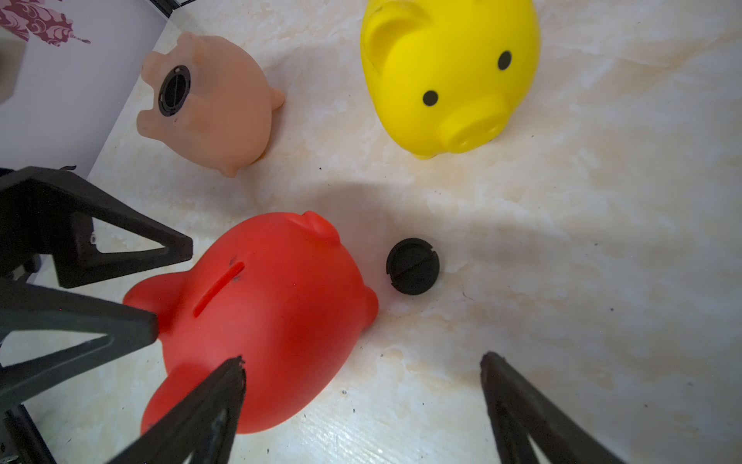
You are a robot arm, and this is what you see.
Input: Should the TCP slide left or right to align with the loose black plug?
Output: right
Input: Estimate the gripper-frame move that brings the fingertips to the peach piggy bank located at (x=208, y=103).
Output: left by 5.1 inches / up by 2.9 inches / forward by 6.8 inches
Input: In the wrist camera image, what side-to-side and up-down translation aligns the tool tip with the yellow piggy bank located at (x=449, y=72)?
Output: right by 1.7 inches / up by 3.7 inches
Input: what is distance of the loose black plug to the camera
Output: about 7.3 inches
Input: The yellow piggy bank located at (x=449, y=72): how far in front of the fingers, along the direction the hand points?
Output: about 3.4 inches
